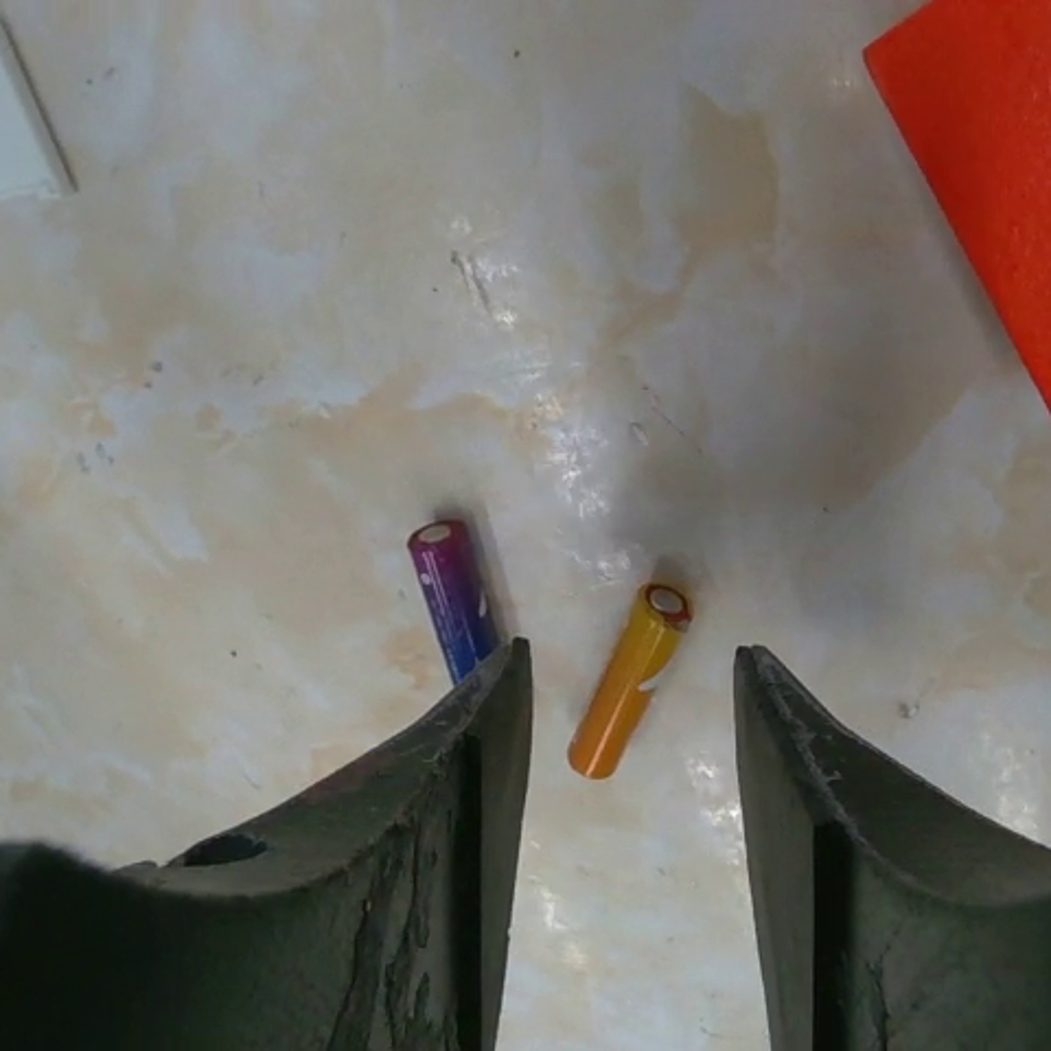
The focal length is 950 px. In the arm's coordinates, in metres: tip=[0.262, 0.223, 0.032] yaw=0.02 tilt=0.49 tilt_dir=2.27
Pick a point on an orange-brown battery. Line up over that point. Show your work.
Orange-brown battery: pixel (660, 611)
Spot straight below the gripper: (658, 617)
Gap right in the picture ≈ 0.000 m
Gap up in the picture ≈ 0.000 m
Picture right, in the arm's axes = (cos(yaw), sin(yaw)) = (cos(0.02), sin(0.02)) = (1.000, 0.020)
Picture up, in the arm's axes = (-sin(yaw), cos(yaw)) = (-0.020, 1.000)
Move = gap right × picture right + gap up × picture up = 0.000 × (1.000, 0.020) + 0.000 × (-0.020, 1.000) = (0.000, 0.000) m
New position = tip + move = (0.262, 0.223) + (0.000, 0.000) = (0.262, 0.223) m
Distance to move = √(0.000² + 0.000²) = 0.000 m
Lined up before moving (within 0.02 m)? 0.000 < 0.02, so yes
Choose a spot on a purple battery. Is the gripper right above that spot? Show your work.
Purple battery: pixel (441, 546)
Spot straight below the gripper: (658, 617)
Gap right in the picture ≈ -0.039 m
Gap up in the picture ≈ 0.008 m
Picture right, in the arm's axes = (cos(yaw), sin(yaw)) = (cos(0.02), sin(0.02)) = (1.000, 0.020)
Picture up, in the arm's axes = (-sin(yaw), cos(yaw)) = (-0.020, 1.000)
Move = gap right × picture right + gap up × picture up = -0.039 × (1.000, 0.020) + 0.008 × (-0.020, 1.000) = (-0.039, 0.007) m
New position = tip + move = (0.262, 0.223) + (-0.039, 0.007) = (0.223, 0.230) m
Distance to move = √((-0.039)² + 0.007²) = 0.040 m
Lined up (within 0.02 m)? 0.040 ≥ 0.02, so no
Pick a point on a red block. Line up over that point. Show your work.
Red block: pixel (1047, 99)
Spot straight below the gripper: (658, 617)
Gap right in the picture ≈ 0.045 m
Gap up in the picture ≈ 0.082 m
Picture right, in the arm's axes = (cos(yaw), sin(yaw)) = (cos(0.02), sin(0.02)) = (1.000, 0.020)
Picture up, in the arm's axes = (-sin(yaw), cos(yaw)) = (-0.020, 1.000)
Move = gap right × picture right + gap up × picture up = 0.045 × (1.000, 0.020) + 0.082 × (-0.020, 1.000) = (0.043, 0.083) m
New position = tip + move = (0.262, 0.223) + (0.043, 0.083) = (0.305, 0.306) m
Distance to move = √(0.043² + 0.083²) = 0.093 m
Lined up before moving (within 0.02 m)? 0.093 ≥ 0.02, so no
